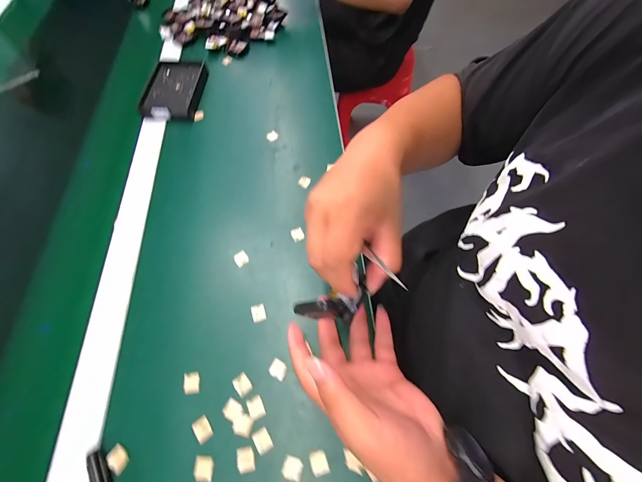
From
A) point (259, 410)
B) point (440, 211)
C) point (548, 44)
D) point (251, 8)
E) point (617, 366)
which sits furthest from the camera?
point (251, 8)

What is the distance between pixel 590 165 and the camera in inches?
7.46

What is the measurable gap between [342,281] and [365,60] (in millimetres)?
993

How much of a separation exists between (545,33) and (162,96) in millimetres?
543

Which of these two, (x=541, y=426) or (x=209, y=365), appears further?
(x=209, y=365)

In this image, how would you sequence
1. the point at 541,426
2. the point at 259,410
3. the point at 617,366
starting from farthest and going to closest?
1. the point at 259,410
2. the point at 541,426
3. the point at 617,366

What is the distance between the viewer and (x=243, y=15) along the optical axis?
1.967 ft

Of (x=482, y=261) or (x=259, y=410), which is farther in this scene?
(x=259, y=410)

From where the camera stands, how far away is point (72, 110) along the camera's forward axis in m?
1.21

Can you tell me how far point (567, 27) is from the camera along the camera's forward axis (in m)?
0.23

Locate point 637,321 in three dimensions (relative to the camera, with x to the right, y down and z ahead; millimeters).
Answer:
(183, 46, 163)

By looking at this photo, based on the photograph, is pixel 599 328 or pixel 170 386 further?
pixel 170 386

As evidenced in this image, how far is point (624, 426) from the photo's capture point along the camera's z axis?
0.514ft

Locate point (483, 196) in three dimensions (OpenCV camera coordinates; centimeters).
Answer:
(16.4, -4.5, 28.5)

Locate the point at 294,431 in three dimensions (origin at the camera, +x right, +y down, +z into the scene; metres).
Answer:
(-0.028, 0.196, 0.291)

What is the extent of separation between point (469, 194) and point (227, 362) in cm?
47.6

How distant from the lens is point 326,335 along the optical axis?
0.947 ft

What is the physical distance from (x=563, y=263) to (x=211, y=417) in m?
0.34

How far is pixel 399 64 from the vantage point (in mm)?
1009

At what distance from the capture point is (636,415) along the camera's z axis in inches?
6.04

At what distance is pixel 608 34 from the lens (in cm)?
19.5

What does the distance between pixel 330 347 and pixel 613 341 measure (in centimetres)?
20.5

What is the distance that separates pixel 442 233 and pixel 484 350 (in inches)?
7.90
